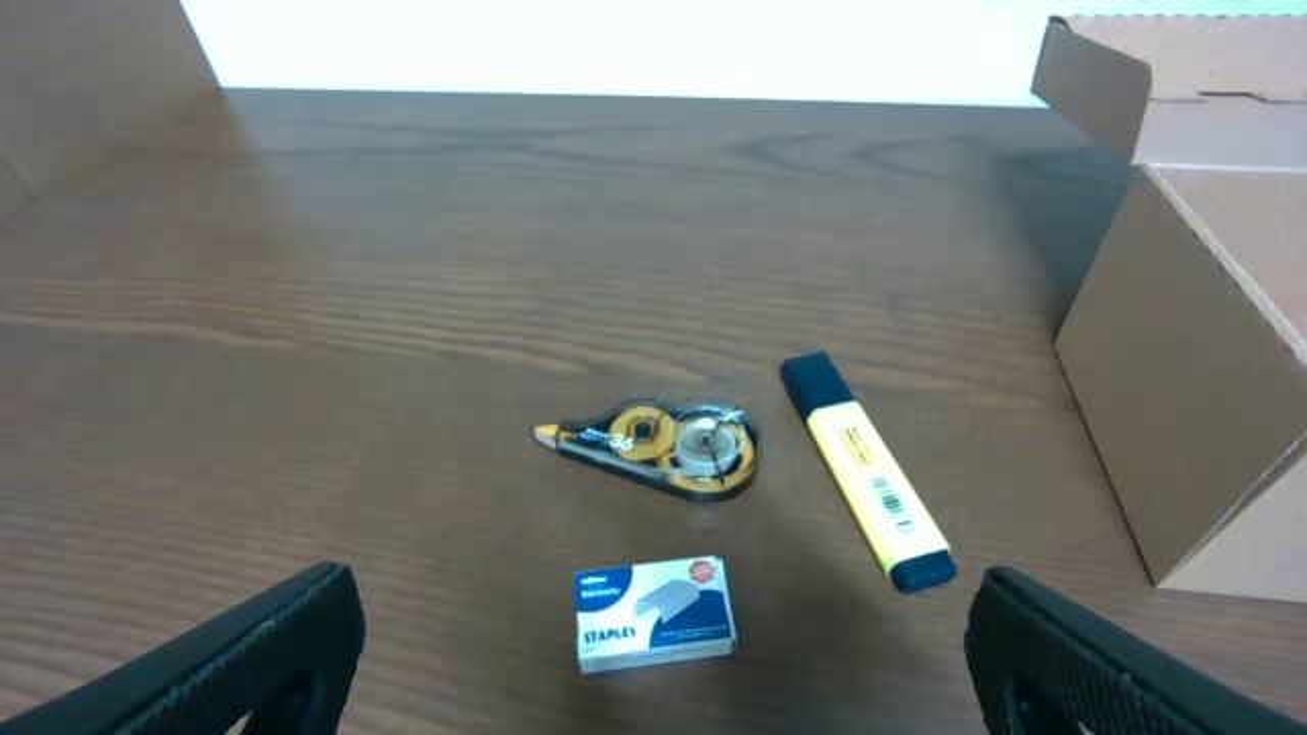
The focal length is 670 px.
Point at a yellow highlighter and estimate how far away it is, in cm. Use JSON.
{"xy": [909, 548], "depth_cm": 23.9}
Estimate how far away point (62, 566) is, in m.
0.259
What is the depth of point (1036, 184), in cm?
45.1
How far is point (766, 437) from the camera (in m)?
0.296
